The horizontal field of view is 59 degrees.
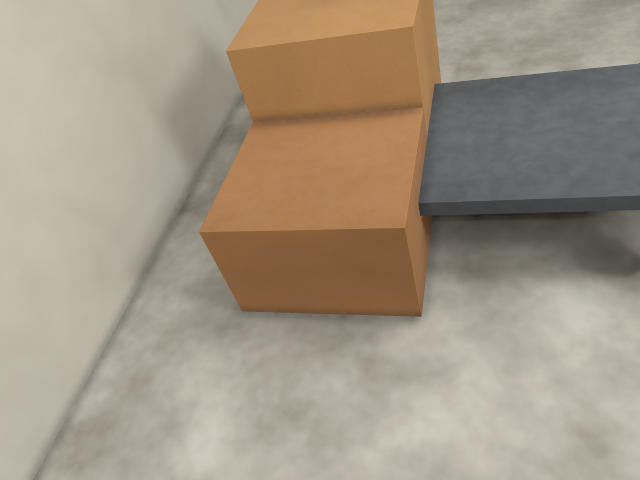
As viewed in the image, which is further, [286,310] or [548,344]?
[286,310]

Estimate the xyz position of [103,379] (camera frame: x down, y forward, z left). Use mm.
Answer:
(415, 1668, 644)

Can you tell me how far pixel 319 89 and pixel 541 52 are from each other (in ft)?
3.900

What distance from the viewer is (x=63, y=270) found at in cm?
159.8

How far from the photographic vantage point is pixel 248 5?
2786mm

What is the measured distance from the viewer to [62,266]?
5.231 ft

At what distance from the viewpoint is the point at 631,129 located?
151.9cm

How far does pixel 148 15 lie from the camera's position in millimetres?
1998

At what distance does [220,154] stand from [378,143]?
1.004m

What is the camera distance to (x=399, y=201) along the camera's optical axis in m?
1.381

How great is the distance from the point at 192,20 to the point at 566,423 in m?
1.976

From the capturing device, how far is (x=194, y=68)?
2291 millimetres

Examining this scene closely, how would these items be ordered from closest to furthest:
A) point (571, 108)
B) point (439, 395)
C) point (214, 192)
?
point (439, 395)
point (571, 108)
point (214, 192)

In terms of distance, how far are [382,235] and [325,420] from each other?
0.486 meters

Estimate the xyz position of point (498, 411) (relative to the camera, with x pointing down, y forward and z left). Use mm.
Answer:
(402, 1314, -419)

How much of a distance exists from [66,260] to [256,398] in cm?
67.7

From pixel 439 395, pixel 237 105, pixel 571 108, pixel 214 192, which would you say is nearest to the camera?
pixel 439 395

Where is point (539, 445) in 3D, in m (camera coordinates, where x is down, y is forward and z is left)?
(0.454, 1.238, -0.485)

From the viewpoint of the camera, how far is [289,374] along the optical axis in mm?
1524

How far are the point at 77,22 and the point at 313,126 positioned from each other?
76.3 centimetres

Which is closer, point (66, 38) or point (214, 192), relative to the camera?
point (66, 38)

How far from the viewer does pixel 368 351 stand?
151.5 cm
